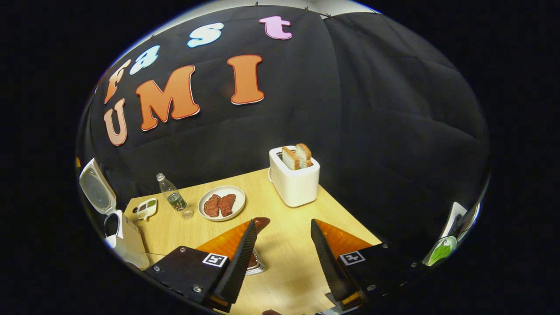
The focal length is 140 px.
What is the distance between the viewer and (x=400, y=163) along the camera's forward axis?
47.9 centimetres

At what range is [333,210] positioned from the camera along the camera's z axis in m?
0.428

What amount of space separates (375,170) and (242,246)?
2.464ft

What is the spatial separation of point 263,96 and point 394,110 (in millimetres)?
641

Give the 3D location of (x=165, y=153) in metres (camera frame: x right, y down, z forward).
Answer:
(-0.621, -0.044, 0.566)

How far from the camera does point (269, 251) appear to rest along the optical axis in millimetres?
309

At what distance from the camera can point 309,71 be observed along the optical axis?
2.089 ft

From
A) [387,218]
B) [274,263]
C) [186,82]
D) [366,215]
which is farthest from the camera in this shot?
[366,215]

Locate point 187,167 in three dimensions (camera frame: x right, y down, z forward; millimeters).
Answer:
(-511, 45, 653)

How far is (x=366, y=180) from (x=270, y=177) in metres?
0.534

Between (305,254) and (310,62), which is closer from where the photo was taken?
(305,254)

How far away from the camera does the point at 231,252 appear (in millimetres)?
79

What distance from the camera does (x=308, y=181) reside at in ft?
1.356

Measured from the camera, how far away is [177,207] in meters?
0.383

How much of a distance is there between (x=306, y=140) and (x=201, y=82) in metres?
0.685

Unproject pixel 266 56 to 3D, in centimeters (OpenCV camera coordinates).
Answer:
(-7.5, -61.1, 53.2)

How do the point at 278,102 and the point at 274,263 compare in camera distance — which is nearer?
the point at 274,263

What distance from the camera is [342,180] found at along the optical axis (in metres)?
0.855

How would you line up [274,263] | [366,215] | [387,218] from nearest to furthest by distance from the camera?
1. [274,263]
2. [387,218]
3. [366,215]

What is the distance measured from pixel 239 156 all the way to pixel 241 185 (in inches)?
7.92

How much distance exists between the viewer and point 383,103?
0.485 meters

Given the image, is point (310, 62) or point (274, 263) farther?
point (310, 62)

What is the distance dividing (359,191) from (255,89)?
865 mm
